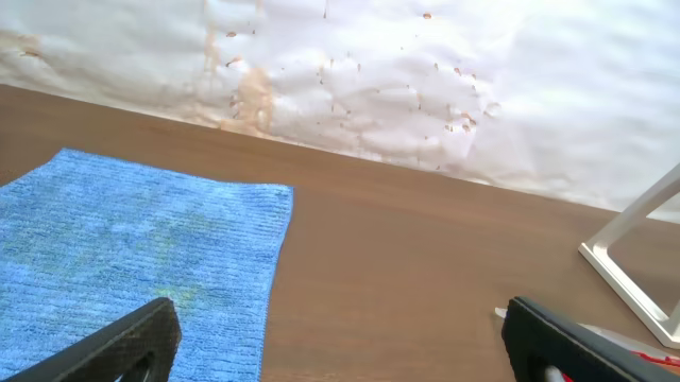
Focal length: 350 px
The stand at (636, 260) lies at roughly 51.9 centimeters from the camera.
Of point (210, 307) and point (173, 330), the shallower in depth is point (173, 330).
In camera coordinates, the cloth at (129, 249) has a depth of 31.9 centimeters.
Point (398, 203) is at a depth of 51.3 centimeters.
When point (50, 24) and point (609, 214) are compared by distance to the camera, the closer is point (50, 24).
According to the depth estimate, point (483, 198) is 58.8 centimeters from the camera.
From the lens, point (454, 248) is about 44.1 centimeters away.
